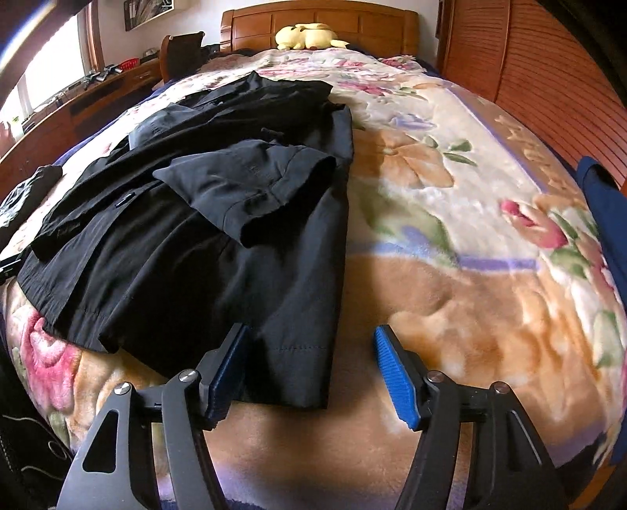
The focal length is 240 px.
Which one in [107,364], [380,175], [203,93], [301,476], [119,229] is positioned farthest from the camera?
[203,93]

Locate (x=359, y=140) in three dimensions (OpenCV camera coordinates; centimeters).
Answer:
(6.0, -16.1, 28.3)

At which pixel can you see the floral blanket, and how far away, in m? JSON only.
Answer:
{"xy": [450, 274], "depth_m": 0.157}

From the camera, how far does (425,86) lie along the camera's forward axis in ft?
1.63

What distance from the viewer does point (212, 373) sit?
0.243 feet

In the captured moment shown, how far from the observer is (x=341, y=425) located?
0.346 feet

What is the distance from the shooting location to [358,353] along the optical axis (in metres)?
0.13

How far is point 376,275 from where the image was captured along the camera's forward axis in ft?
0.51

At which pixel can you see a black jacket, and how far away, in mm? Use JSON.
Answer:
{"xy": [195, 255], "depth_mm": 145}

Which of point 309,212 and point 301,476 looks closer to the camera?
point 301,476

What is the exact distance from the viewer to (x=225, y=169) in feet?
0.59

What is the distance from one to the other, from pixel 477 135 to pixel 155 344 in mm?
508

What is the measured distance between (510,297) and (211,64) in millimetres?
1824

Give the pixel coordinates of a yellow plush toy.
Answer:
(308, 35)

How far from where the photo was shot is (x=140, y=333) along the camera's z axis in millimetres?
110

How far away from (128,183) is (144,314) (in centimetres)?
17.5

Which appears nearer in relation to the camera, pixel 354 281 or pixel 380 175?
pixel 354 281

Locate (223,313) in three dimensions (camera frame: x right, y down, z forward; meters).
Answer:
(-0.048, 0.024, 0.131)

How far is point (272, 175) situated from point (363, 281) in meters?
0.10

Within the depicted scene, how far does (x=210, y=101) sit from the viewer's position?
455 millimetres

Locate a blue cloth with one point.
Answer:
[604,204]
